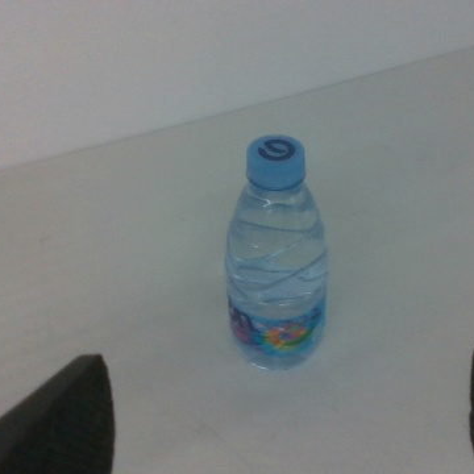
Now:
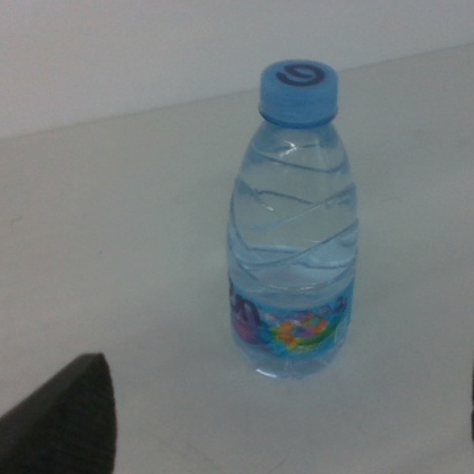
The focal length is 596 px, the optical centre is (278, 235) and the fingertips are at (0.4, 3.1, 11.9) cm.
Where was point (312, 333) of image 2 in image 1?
[294, 336]
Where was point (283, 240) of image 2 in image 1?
[268, 270]
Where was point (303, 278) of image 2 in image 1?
[285, 296]
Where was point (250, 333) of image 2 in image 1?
[246, 337]
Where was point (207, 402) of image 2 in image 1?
[213, 390]
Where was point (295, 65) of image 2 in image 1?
[272, 140]
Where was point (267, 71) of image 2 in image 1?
[252, 146]
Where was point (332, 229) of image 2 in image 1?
[307, 259]
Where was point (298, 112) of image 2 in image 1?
[275, 179]
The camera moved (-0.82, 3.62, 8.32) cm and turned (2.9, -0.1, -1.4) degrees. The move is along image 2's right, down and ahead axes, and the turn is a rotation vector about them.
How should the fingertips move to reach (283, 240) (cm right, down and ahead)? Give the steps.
Match in image 1: (268, 270)
Lens distortion: small
Without the rotation = (268, 270) rotated by (-2.9, 0.1, 1.4) degrees = (268, 300)
Disparity in y = 300 - 240 = 60 px
Pixels from centre = 300 - 235 = 65 px
Depth = (focal length * move down - pixels from centre * move ahead) / disparity = (596 * 3.62 - 65 * 8.32) / 60 = (2157.52 - 540.8) / 60 = 1616.72 / 60 = 26.9 cm
Right of the camera = (x - centre x) * depth / focal length = (283 - 278) * 26.9 / 596 = 0.2 cm
Down from the camera = (y - centre y) * depth / focal length = (240 - 235) * 26.9 / 596 = 0.2 cm
Offset = (right, down, depth) - fingertips = (0.2, 0.2, 26.9) - (0.4, 3.1, 11.9) = (-0.2, -2.9, 15.0) cm
If I closed now, would that point be between the fingertips? no
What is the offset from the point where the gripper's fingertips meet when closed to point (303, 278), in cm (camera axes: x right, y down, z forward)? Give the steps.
Match in image 1: (285, 296)
Lens distortion: small
Without the rotation = (285, 296) rotated by (-2.9, 0.1, 1.4) degrees = (284, 327)
Disparity in y = 327 - 278 = 49 px
Pixels from centre = 327 - 235 = 92 px
Depth = (focal length * move down - pixels from centre * move ahead) / disparity = (596 * 3.62 - 92 * 8.32) / 49 = (2157.52 - 765.44) / 49 = 1392.08 / 49 = 28.4 cm
Right of the camera = (x - centre x) * depth / focal length = (303 - 278) * 28.4 / 596 = 1.2 cm
Down from the camera = (y - centre y) * depth / focal length = (278 - 235) * 28.4 / 596 = 2.0 cm
Offset = (right, down, depth) - fingertips = (1.2, 2.0, 28.4) - (0.4, 3.1, 11.9) = (0.8, -1.1, 16.5) cm
If I closed now, would that point be between the fingertips? no
